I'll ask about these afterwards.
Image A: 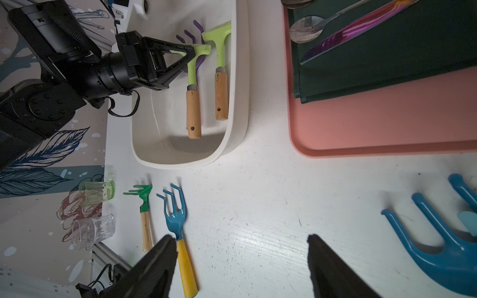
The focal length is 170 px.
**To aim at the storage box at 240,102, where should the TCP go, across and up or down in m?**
Right by 0.000 m / up by 0.034 m.

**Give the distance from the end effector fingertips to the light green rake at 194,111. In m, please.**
Around 0.252 m.

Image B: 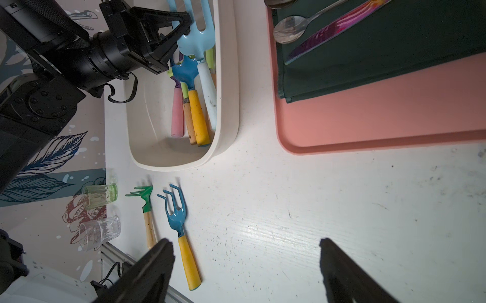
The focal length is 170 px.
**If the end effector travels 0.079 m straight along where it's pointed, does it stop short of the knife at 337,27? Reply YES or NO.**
YES.

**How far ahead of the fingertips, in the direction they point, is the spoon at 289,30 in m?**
Around 0.221 m.

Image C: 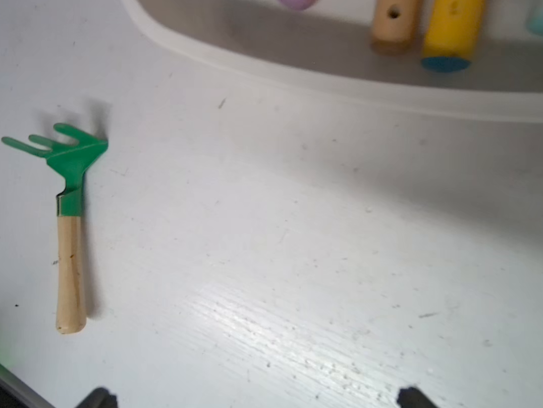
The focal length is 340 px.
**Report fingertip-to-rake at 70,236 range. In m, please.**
Around 0.241 m.

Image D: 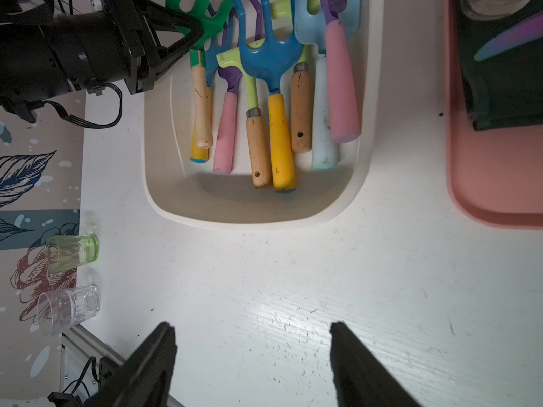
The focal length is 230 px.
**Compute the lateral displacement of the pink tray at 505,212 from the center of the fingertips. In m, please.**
Right by 0.202 m.

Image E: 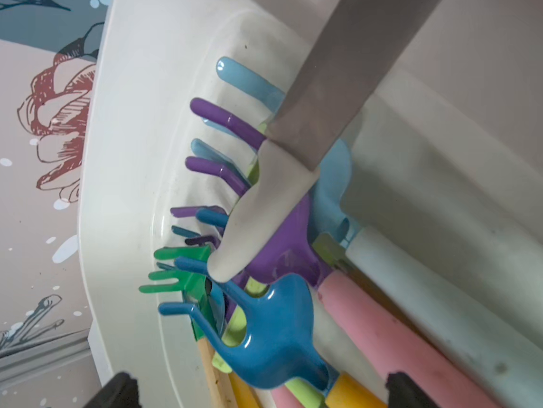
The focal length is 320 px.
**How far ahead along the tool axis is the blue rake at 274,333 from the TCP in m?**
Around 0.055 m.

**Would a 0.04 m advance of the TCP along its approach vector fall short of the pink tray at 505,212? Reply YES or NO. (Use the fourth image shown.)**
YES.

